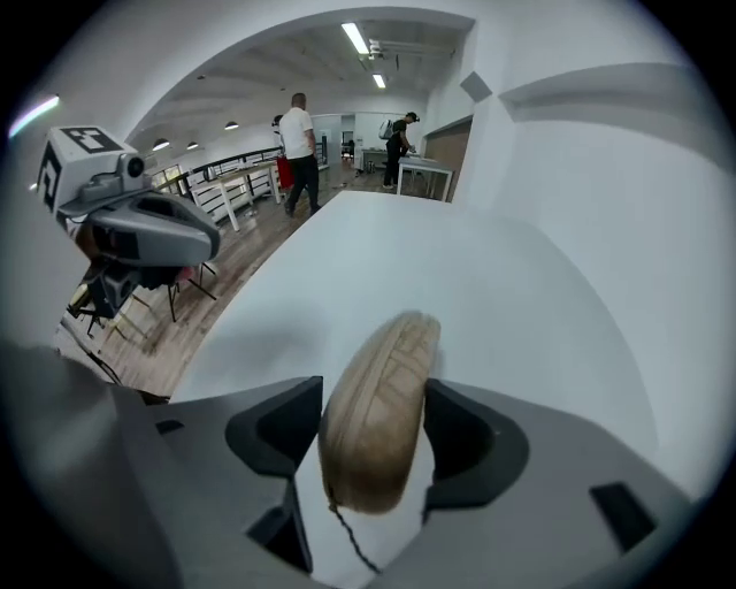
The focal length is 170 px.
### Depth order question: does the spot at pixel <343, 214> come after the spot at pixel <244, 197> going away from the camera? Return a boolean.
False

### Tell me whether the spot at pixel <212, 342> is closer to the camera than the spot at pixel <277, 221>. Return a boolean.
True

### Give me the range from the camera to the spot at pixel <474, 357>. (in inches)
8 in

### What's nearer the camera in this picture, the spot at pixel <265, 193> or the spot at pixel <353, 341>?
The spot at pixel <353, 341>

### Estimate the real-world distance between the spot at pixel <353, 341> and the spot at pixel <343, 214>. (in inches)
17 in

